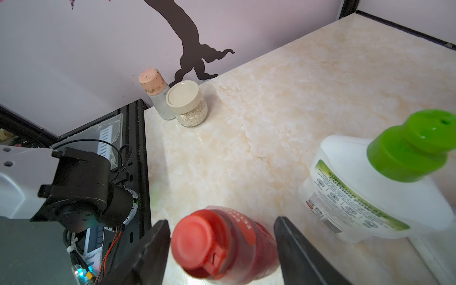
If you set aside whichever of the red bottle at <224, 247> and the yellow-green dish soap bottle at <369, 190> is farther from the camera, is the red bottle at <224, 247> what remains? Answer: Yes
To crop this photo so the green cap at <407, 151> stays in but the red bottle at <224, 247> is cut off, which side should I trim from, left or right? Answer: Left
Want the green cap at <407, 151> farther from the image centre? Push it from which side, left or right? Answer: Left
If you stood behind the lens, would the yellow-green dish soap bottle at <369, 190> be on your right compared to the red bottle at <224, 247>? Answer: Yes
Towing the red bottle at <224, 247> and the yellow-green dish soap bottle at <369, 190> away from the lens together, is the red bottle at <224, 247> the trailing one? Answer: Yes
